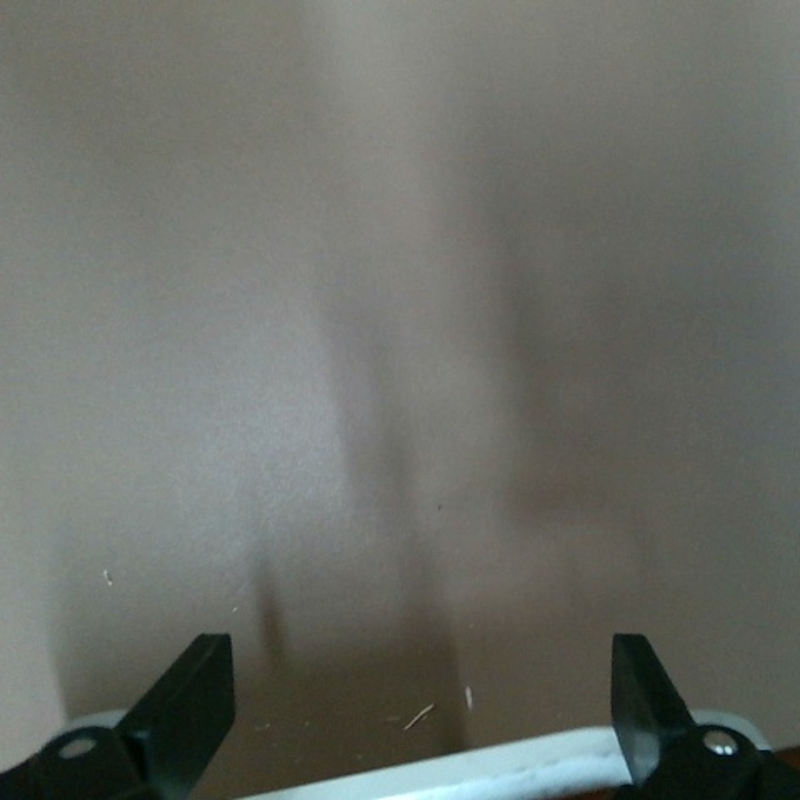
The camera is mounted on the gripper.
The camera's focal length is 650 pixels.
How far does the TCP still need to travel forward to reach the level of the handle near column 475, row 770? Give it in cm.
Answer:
Around 2.3 cm forward.
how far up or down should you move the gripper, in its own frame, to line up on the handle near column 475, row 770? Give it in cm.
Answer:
Go 4.8 cm down.
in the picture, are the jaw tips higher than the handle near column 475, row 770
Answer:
Yes.
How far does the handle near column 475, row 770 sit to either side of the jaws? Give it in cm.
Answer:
About 1.4 cm right.
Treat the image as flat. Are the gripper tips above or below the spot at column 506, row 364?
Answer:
In the image, the gripper tips are below the spot at column 506, row 364.
